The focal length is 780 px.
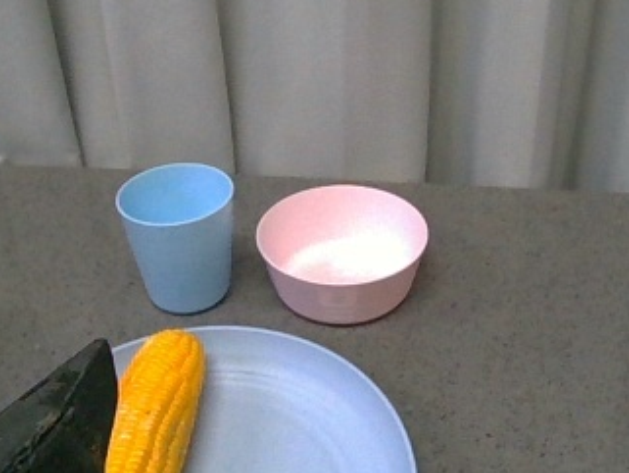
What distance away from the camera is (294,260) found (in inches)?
22.95

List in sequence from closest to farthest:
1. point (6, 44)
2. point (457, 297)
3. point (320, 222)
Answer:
point (457, 297)
point (320, 222)
point (6, 44)

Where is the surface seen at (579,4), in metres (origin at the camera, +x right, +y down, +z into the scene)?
(0.215, -0.188, 0.611)

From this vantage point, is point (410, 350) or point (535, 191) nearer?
point (410, 350)

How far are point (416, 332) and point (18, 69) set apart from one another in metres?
0.403

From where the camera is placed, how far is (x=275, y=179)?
70.0 cm

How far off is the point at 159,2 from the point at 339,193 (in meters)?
0.206

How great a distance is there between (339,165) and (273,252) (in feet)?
0.507

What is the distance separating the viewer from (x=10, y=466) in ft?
0.256

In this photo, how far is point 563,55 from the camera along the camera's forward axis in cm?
62.1

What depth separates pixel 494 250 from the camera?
59.8 centimetres

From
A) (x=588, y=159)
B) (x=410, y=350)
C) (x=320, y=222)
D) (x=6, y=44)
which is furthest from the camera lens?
(x=588, y=159)

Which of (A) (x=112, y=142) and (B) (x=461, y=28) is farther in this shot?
(A) (x=112, y=142)

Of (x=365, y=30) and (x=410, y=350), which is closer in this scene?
(x=410, y=350)

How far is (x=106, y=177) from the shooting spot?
707mm

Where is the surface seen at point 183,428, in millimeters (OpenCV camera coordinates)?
(-68, 99, 417)

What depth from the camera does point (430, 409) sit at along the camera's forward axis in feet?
1.536

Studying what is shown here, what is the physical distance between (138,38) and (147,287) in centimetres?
21.4

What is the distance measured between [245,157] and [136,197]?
19.0 centimetres

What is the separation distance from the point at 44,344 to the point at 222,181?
0.521ft

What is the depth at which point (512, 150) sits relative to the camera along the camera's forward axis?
0.665m

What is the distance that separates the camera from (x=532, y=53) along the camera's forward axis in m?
0.609

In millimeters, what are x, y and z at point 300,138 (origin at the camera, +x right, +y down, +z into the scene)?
(-11, -87, 685)
